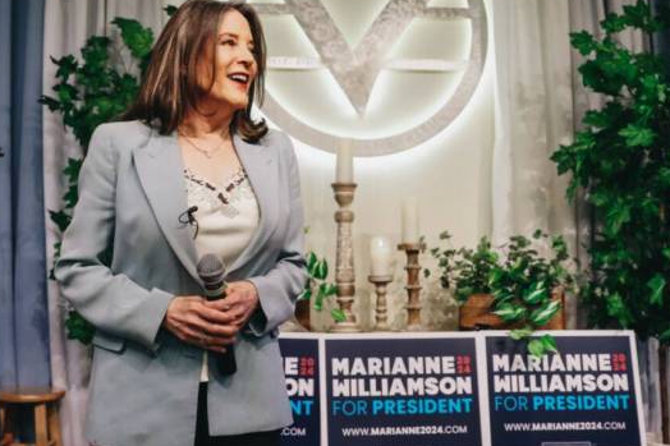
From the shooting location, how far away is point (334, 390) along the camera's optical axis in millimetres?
2416

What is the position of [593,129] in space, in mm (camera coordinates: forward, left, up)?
(3029, -1083, 390)

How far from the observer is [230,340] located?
1086 mm

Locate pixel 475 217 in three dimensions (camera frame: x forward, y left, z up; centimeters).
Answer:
(311, -60, 2)

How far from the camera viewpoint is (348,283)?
2756mm

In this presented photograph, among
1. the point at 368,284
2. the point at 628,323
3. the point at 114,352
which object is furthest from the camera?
the point at 368,284

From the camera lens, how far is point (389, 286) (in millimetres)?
3028

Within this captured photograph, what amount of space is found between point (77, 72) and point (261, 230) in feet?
5.94

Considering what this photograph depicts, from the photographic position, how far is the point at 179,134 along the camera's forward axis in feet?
4.10

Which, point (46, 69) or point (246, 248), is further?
point (46, 69)

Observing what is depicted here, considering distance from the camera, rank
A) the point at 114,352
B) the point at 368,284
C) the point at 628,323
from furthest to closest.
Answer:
1. the point at 368,284
2. the point at 628,323
3. the point at 114,352

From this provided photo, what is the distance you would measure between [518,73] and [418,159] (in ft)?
1.79

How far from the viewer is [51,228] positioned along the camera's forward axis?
9.23ft

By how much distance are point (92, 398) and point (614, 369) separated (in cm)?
188

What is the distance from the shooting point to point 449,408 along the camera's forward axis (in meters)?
2.40

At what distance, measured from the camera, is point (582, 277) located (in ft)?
9.69

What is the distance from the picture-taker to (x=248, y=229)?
1.19 meters

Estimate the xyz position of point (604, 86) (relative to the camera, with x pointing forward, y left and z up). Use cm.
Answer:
(260, -97, 49)

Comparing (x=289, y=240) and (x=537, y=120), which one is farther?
(x=537, y=120)

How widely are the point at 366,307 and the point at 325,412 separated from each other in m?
0.73

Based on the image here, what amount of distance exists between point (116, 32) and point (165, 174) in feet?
6.65

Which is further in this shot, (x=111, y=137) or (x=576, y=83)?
(x=576, y=83)

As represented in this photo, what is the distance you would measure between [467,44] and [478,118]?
0.32 meters
